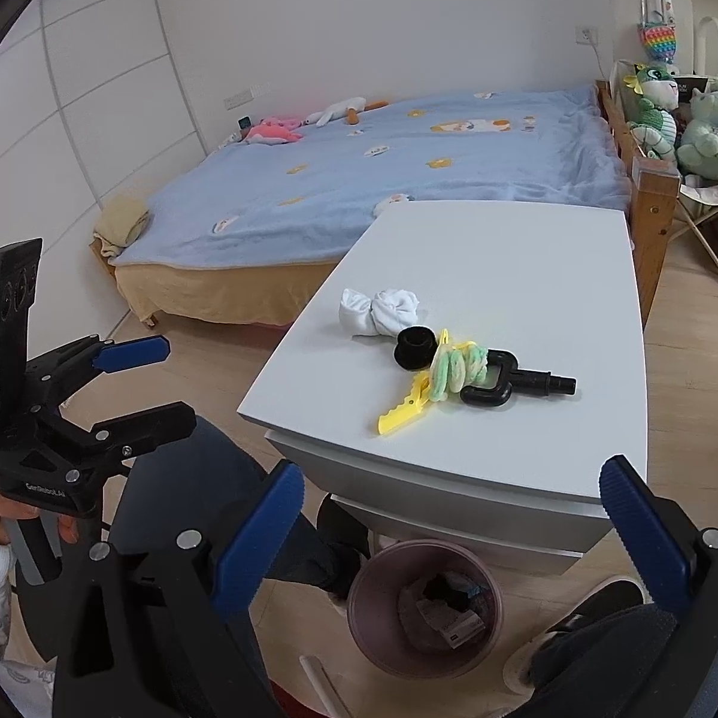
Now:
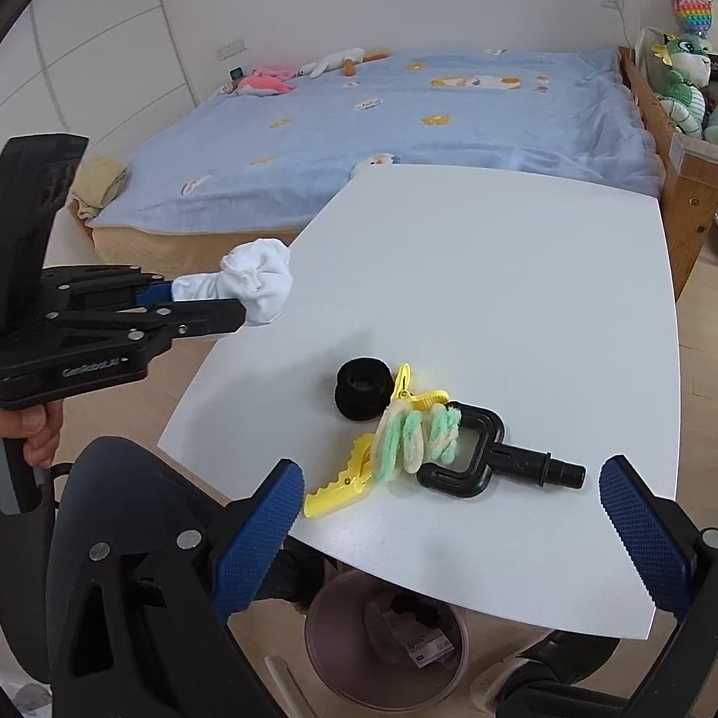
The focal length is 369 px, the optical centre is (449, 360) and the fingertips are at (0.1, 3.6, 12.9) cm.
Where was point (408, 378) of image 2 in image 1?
[447, 337]
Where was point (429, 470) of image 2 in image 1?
[469, 389]
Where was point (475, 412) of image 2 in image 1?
[496, 353]
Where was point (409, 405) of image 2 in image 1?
[451, 349]
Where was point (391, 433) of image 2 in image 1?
[442, 363]
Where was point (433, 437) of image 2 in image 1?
[471, 363]
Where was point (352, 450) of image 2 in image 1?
[413, 383]
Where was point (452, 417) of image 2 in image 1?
[482, 351]
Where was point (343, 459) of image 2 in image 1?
[405, 391]
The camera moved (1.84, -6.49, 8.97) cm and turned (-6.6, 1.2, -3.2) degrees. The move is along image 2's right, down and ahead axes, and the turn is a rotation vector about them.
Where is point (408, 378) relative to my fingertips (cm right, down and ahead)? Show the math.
Same point in image 1: (447, 337)
Lens distortion: small
With the camera's turn undone = (447, 337) rotated by (6.6, -1.2, 3.2) degrees = (442, 294)
Disparity in y = 294 - 378 = -84 px
Pixels from centre = 294 - 360 = -66 px
Depth = (focal length * move down - pixels from centre * move ahead) / disparity = (369 * (-6.49) - (-66) * 8.97) / (-84) = (-2394.81 - (-592.02)) / (-84) = -1802.79 / (-84) = 21.5 cm
Right of the camera = (x - centre x) * depth / focal length = (408 - 449) * 21.5 / 369 = -2.4 cm
Down from the camera = (y - centre y) * depth / focal length = (378 - 360) * 21.5 / 369 = 1.0 cm
From the fingertips = (right, down, depth) - fingertips = (-2.4, 1.0, 21.5) - (0.1, 3.6, 12.9) = (-2.5, -2.6, 8.6) cm
Between the fingers? no
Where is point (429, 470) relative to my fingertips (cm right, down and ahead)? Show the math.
Same point in image 1: (469, 389)
Lens distortion: small
With the camera's turn undone = (469, 389) rotated by (6.6, -1.2, 3.2) degrees = (461, 347)
Disparity in y = 347 - 470 = -123 px
Pixels from centre = 347 - 360 = -13 px
Depth = (focal length * move down - pixels from centre * move ahead) / disparity = (369 * (-6.49) - (-13) * 8.97) / (-123) = (-2394.81 - (-116.61)) / (-123) = -2278.2 / (-123) = 18.5 cm
Right of the camera ≈ -1.0 cm
Down from the camera ≈ 5.7 cm
From the fingertips = (right, down, depth) - fingertips = (-1.0, 5.7, 18.5) - (0.1, 3.6, 12.9) = (-1.1, 2.1, 5.6) cm
Between the fingers? no
